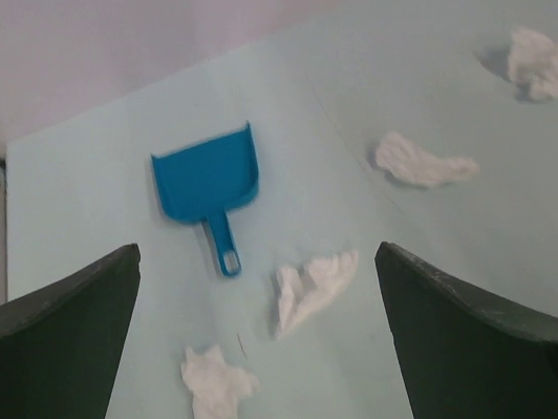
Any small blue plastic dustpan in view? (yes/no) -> Yes.
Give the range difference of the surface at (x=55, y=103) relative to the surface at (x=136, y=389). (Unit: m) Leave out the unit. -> 0.148
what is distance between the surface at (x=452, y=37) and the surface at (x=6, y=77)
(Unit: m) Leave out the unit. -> 0.554
